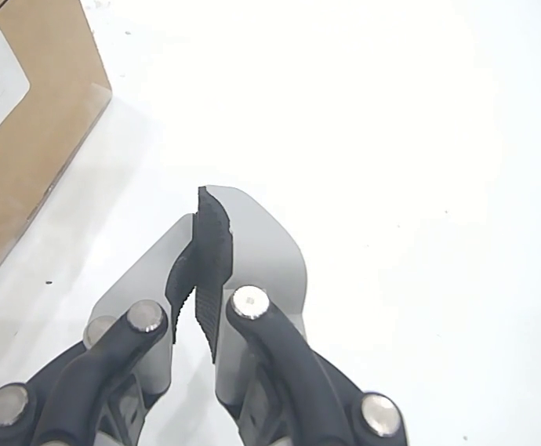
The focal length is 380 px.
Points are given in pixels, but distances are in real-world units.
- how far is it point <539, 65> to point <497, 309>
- 7.7 inches
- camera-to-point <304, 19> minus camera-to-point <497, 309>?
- 2.4 inches
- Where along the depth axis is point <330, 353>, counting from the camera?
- 8.1 inches
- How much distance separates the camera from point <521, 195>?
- 10.1 inches
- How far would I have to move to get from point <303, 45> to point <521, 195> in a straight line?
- 6.9 inches
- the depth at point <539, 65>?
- 11.8 inches
